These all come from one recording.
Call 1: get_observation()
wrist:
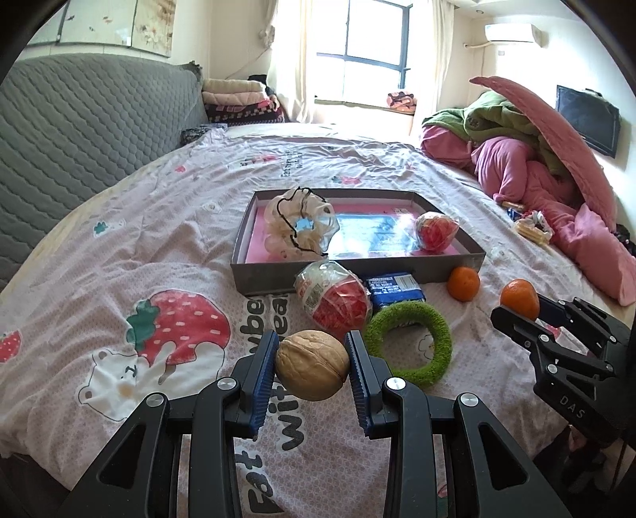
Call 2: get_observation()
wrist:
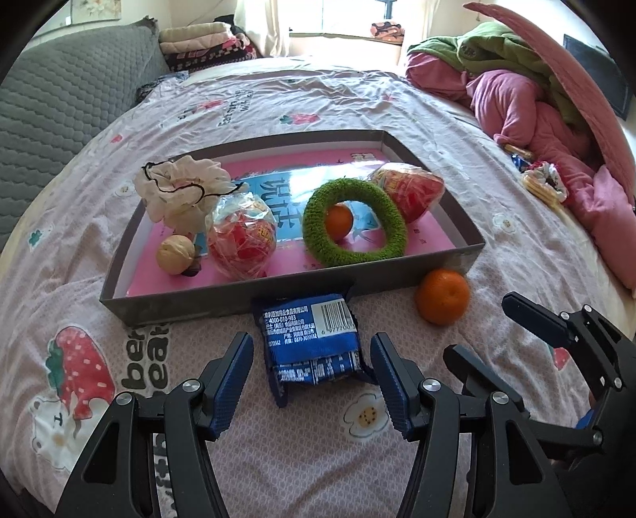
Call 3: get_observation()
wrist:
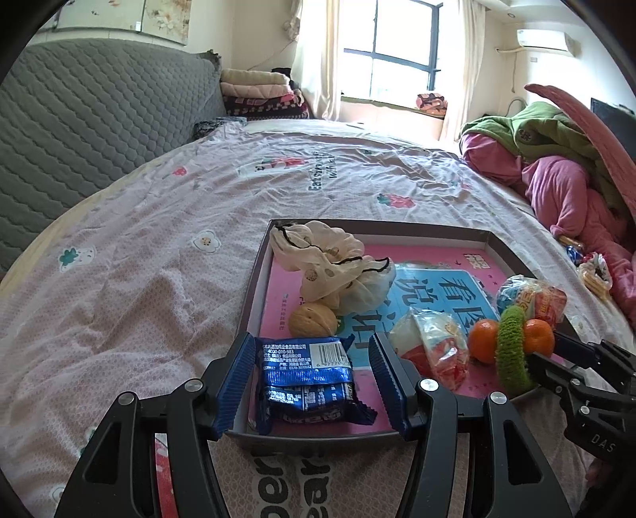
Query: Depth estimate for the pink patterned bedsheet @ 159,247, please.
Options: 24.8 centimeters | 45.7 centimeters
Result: 24.8 centimeters
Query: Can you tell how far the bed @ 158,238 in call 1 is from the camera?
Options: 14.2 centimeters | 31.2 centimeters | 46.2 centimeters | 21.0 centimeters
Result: 31.2 centimeters
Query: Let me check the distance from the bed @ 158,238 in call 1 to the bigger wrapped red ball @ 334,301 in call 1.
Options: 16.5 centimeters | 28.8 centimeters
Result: 28.8 centimeters
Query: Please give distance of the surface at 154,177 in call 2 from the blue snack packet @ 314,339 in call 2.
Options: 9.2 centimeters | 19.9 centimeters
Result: 19.9 centimeters
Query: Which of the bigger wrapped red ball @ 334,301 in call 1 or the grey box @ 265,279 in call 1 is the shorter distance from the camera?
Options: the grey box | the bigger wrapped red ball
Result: the bigger wrapped red ball
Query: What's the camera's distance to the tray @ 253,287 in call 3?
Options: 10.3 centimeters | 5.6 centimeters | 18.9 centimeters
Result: 18.9 centimeters
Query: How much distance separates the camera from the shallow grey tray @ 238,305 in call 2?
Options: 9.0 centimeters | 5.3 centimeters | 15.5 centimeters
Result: 15.5 centimeters
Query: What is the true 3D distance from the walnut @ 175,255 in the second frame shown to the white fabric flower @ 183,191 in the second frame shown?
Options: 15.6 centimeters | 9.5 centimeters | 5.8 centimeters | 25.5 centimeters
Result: 5.8 centimeters
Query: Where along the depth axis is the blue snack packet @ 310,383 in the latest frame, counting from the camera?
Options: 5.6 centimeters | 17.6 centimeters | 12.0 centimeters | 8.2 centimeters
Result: 12.0 centimeters
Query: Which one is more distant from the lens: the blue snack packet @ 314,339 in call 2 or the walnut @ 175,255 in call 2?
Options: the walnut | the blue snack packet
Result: the walnut
